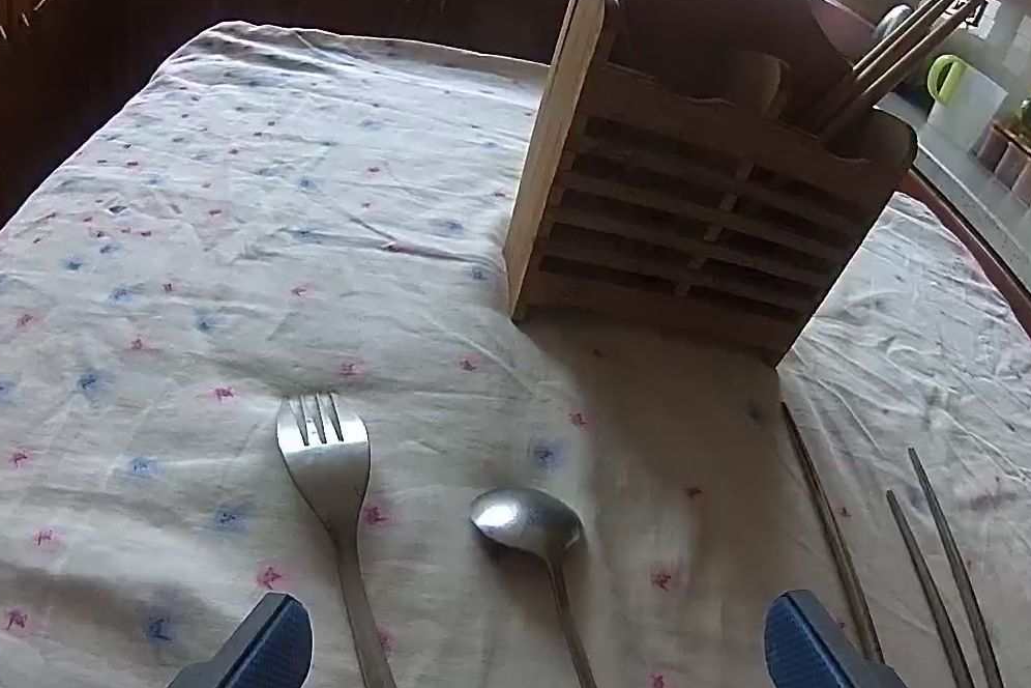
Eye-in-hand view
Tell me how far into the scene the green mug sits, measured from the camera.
868 millimeters
